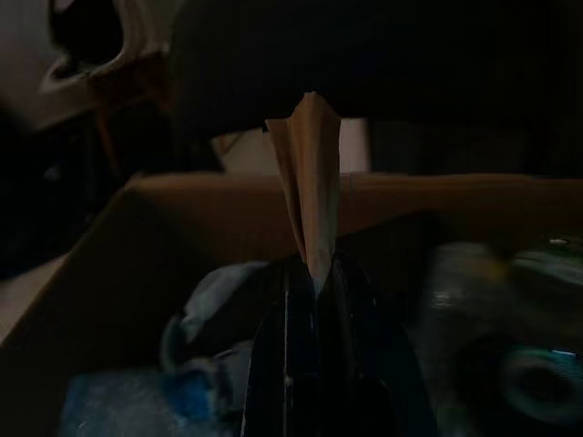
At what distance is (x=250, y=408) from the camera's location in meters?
0.064

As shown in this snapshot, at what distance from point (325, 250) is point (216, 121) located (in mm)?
386

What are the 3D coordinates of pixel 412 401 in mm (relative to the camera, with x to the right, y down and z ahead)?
(20, 31, 61)

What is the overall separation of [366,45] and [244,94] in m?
0.146

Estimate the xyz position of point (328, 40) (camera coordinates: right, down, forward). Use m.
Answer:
(0.040, -0.177, 0.386)

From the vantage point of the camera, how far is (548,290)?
0.226 metres

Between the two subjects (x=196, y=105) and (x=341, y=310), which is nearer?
(x=341, y=310)

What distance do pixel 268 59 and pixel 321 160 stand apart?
1.135 feet

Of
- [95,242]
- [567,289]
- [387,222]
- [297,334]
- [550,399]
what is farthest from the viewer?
[95,242]

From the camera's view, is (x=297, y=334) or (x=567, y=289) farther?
(x=567, y=289)

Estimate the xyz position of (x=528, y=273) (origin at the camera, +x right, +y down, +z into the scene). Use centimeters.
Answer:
(15.2, 3.9, 23.6)

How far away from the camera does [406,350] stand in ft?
0.233

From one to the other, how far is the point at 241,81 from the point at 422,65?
196 mm

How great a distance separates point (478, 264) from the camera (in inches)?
9.71

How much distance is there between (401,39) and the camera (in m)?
0.360

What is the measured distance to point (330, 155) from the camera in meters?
0.107

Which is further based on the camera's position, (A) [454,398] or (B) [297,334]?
(A) [454,398]

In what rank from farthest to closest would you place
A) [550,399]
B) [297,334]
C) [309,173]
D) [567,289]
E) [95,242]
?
[95,242] > [567,289] > [550,399] > [309,173] > [297,334]

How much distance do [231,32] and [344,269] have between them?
0.401 metres

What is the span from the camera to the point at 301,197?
109mm

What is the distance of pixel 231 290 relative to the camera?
1.305ft

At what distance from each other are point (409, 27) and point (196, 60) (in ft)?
0.786

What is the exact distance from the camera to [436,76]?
1.190ft
